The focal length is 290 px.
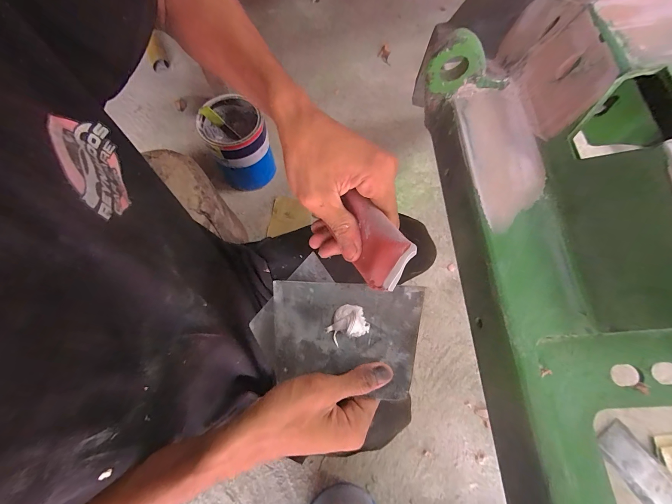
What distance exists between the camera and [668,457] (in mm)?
667

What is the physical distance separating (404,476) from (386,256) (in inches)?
27.04

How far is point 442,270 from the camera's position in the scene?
821 millimetres

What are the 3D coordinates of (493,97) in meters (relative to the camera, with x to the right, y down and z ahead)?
(0.149, -0.146, 0.277)

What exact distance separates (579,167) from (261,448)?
31.7cm

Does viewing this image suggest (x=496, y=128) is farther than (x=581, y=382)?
Yes

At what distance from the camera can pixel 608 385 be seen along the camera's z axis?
19.5 cm

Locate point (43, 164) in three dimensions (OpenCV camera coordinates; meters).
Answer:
(-0.179, -0.054, 0.179)

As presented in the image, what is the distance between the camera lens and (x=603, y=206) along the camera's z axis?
0.676 ft

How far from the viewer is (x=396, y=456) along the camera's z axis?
66.9cm

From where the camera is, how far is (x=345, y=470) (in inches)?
25.56

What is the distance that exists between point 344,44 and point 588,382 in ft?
4.407

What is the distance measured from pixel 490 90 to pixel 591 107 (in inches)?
3.45

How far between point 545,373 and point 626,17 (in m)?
0.263

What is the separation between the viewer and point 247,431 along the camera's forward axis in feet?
0.713

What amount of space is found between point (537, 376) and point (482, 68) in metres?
0.256

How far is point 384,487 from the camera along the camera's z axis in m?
0.654

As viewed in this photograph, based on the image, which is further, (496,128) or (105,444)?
(496,128)

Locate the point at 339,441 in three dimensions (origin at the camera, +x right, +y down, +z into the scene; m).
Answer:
(0.003, 0.144, 0.223)

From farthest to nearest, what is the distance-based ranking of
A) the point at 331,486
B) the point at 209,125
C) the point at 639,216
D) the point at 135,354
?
the point at 209,125 > the point at 331,486 > the point at 135,354 > the point at 639,216

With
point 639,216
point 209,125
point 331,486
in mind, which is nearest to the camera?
point 639,216

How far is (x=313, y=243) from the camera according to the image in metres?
0.275

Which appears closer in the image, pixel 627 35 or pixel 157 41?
pixel 627 35
